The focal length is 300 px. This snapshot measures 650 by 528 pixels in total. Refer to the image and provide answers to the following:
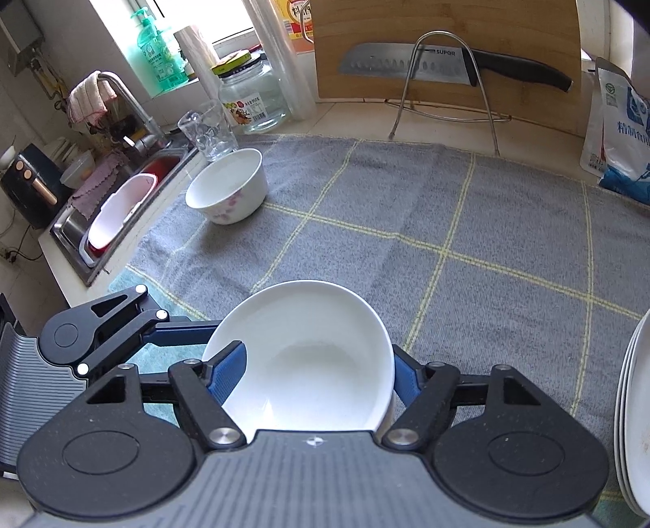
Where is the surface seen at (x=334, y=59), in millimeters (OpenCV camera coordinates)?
(28, -299, 333)

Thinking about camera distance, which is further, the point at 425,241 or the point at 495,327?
the point at 425,241

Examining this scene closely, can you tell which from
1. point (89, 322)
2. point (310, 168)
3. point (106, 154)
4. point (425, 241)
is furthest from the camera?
point (106, 154)

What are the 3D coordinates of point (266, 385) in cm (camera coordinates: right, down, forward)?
(-2.6, 5.9, 15.7)

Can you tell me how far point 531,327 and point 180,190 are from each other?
0.530m

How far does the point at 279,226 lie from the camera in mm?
337

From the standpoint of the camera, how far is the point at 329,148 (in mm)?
387

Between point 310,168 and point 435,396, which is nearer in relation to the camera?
point 435,396

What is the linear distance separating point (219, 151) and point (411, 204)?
336 millimetres

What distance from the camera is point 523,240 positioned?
0.760 ft

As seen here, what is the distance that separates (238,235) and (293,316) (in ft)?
0.687

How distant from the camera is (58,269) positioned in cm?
53.7

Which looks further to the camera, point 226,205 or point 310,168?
point 310,168

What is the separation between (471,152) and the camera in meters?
0.310

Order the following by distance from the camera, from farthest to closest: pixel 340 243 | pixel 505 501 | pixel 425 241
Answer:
pixel 340 243, pixel 425 241, pixel 505 501

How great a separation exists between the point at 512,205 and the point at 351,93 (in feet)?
0.841

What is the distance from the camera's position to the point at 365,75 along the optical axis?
327 millimetres

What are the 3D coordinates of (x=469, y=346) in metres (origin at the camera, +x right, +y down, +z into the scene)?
(0.118, 0.052, 0.205)

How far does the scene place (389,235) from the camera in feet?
0.924

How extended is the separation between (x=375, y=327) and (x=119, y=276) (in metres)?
0.424

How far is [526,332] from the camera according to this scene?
19.2 cm

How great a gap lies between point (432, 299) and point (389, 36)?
31.8 cm

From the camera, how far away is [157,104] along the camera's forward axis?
0.709m
